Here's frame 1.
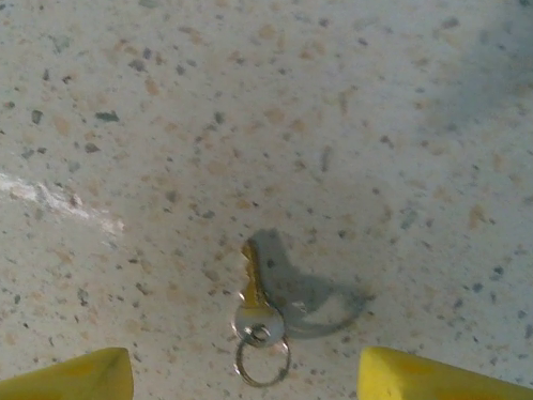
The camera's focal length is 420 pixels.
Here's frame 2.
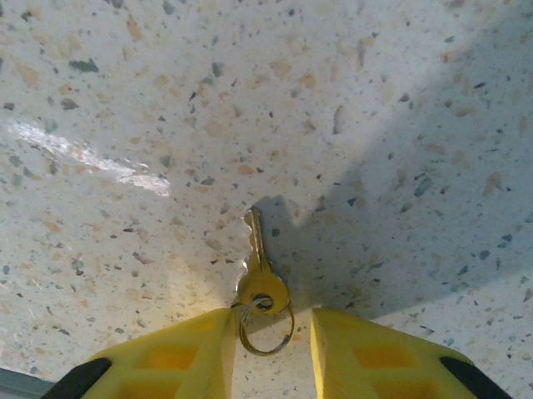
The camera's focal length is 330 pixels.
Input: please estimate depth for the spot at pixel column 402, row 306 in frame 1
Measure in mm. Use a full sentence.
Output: The spot at pixel column 402, row 306 in frame 1 sits 115 mm from the camera.
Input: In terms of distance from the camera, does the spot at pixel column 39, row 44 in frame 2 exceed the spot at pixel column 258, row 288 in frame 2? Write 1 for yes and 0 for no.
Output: 0
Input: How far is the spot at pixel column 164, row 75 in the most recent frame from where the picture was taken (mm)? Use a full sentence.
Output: The photo places the spot at pixel column 164, row 75 in the most recent frame at a depth of 68 mm.
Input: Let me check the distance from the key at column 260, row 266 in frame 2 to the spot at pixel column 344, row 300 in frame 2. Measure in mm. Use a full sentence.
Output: The key at column 260, row 266 in frame 2 and the spot at pixel column 344, row 300 in frame 2 sit about 26 mm from each other.
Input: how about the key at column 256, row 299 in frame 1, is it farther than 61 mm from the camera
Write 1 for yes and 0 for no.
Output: 1
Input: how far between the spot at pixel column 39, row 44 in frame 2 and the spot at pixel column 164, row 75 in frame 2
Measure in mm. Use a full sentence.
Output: From the spot at pixel column 39, row 44 in frame 2 to the spot at pixel column 164, row 75 in frame 2 it is 25 mm.
